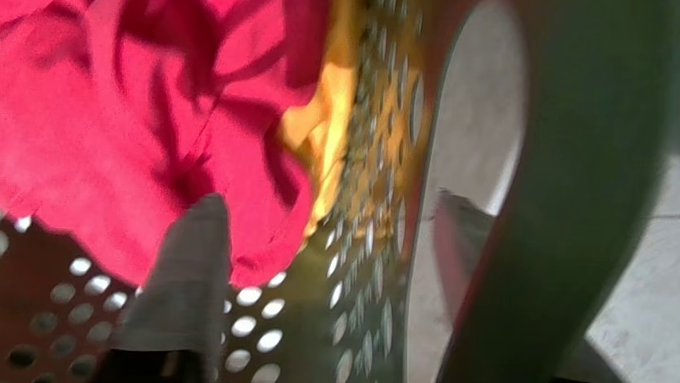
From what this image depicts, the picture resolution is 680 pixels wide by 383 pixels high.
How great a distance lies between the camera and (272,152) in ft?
0.882

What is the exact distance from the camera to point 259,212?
0.864ft

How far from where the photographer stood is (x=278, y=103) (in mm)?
265

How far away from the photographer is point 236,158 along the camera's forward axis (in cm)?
25.4

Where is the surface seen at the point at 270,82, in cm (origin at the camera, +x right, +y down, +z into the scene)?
(-3.4, -5.2, 25.7)

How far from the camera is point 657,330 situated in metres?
0.530

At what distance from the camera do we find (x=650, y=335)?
0.532 m

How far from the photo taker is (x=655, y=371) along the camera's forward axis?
1.801 feet

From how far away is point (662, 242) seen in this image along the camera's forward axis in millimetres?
493

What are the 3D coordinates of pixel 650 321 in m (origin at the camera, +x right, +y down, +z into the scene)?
(0.296, 0.125, 0.526)

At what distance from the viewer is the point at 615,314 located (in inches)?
20.53
